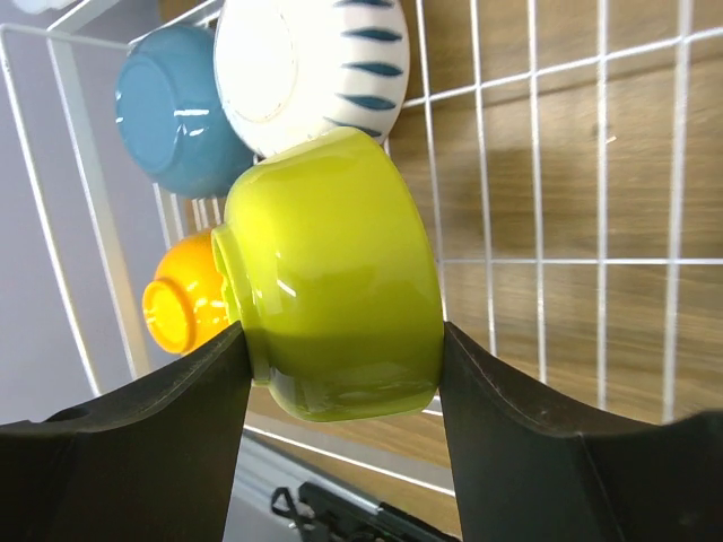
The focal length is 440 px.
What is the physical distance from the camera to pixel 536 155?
0.242 m

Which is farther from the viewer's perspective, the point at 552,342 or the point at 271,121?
the point at 552,342

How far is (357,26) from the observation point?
0.635 ft

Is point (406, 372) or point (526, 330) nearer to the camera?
point (406, 372)

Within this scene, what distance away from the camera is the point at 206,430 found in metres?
0.102

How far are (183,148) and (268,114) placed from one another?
9.1 centimetres

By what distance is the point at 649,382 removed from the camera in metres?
0.239

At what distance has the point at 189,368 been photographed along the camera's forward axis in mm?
101

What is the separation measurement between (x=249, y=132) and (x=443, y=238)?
13.5 cm

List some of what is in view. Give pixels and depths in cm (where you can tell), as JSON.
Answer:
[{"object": "yellow-orange bowl", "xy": [186, 305], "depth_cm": 29.1}, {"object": "blue bowl", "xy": [170, 107], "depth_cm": 26.7}, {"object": "lime green bowl", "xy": [333, 271], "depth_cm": 12.1}, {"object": "white wire dish rack", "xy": [599, 260]}]

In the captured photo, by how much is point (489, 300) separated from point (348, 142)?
6.73 inches

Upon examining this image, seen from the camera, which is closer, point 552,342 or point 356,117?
point 356,117

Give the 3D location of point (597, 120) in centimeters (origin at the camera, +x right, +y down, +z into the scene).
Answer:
(11.7, -7.9, 22.1)

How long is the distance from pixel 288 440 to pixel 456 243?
0.277m

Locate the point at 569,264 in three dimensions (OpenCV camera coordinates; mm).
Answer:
(115, -7, 247)

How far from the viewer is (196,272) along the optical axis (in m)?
0.296

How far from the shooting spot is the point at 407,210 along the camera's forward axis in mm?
125

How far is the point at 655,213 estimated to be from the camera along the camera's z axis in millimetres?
218
